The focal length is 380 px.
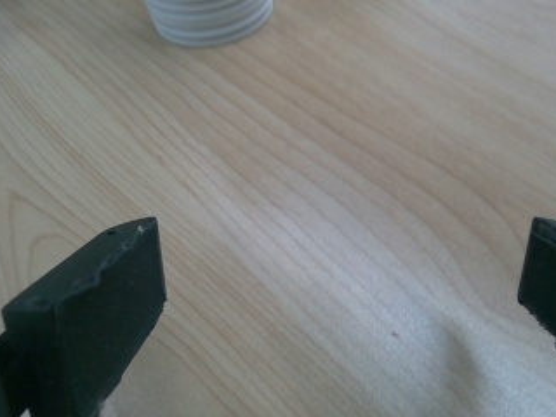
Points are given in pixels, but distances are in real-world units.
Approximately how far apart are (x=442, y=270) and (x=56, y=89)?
0.214 metres

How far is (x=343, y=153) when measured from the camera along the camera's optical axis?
6.41 inches

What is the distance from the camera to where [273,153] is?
0.551 ft

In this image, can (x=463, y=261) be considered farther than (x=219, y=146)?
No

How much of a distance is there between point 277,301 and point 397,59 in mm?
138

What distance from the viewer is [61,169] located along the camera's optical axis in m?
0.180

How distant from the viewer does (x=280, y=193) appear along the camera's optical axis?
0.513 ft

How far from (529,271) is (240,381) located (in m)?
0.089

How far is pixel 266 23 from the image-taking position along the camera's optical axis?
0.221m

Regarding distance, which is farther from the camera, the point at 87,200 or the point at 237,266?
the point at 87,200

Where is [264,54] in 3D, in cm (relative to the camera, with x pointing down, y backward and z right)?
(-8.4, -20.6, -0.7)

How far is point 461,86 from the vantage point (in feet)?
0.574

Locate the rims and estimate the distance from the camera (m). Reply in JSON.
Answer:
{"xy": [209, 19], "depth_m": 0.202}

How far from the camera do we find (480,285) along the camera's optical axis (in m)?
0.125

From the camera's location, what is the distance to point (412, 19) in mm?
207

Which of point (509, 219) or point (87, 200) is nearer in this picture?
point (509, 219)

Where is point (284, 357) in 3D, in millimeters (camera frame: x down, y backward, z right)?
(48, -123, 2)

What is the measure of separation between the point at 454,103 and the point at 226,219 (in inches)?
4.61
